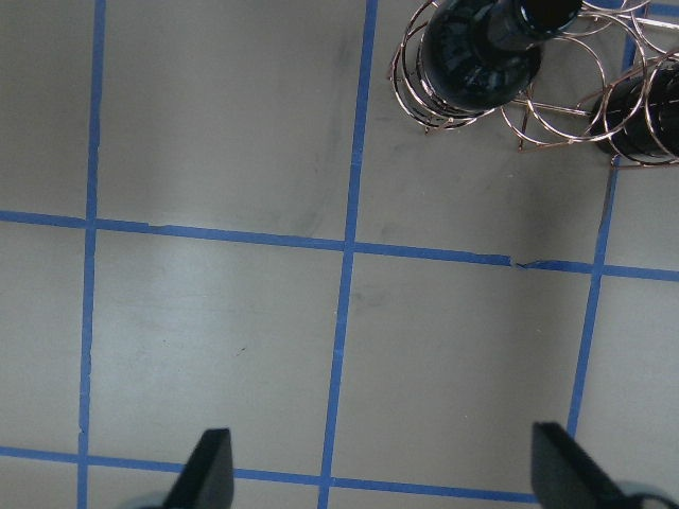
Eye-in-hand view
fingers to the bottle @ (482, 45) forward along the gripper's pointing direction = 12 centimeters
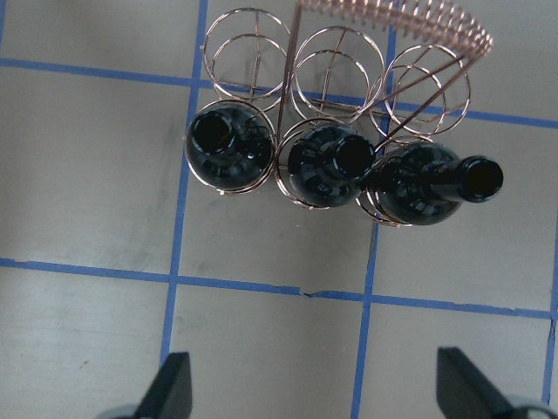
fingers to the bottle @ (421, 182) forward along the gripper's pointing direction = 16 centimeters
